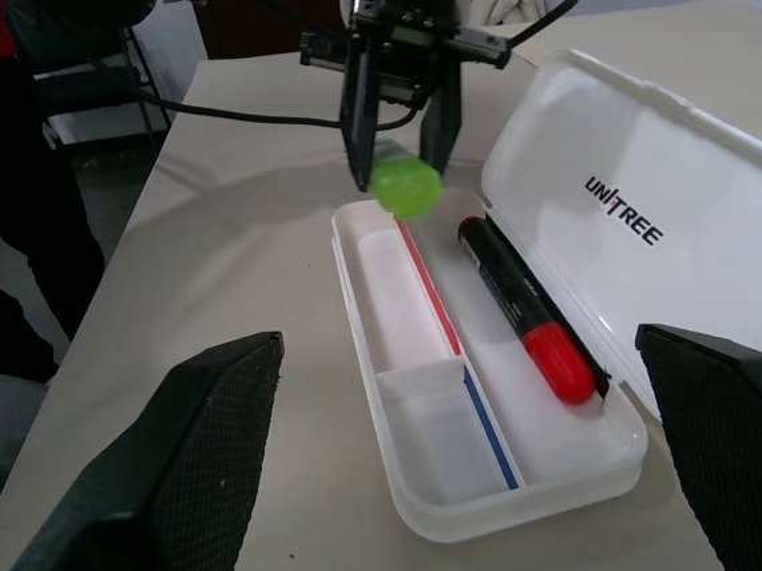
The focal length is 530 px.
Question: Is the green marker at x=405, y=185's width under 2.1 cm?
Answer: no

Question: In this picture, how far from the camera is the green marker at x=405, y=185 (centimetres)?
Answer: I'd say 22.9 cm.

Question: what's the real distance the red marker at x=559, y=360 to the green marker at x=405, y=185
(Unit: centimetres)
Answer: Estimated: 9.8 cm.

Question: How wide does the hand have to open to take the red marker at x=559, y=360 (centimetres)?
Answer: 1.6 cm, roughly.

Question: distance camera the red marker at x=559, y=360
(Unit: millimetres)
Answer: Roughly 206 mm.

